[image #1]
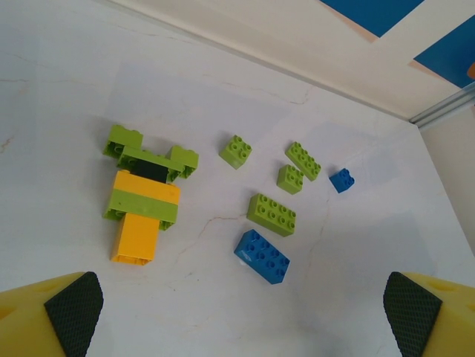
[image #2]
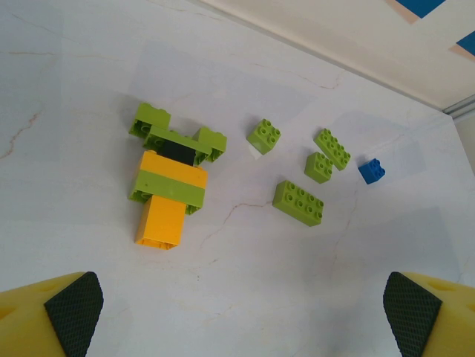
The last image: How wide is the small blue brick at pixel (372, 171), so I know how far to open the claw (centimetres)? Around 3.5cm across.
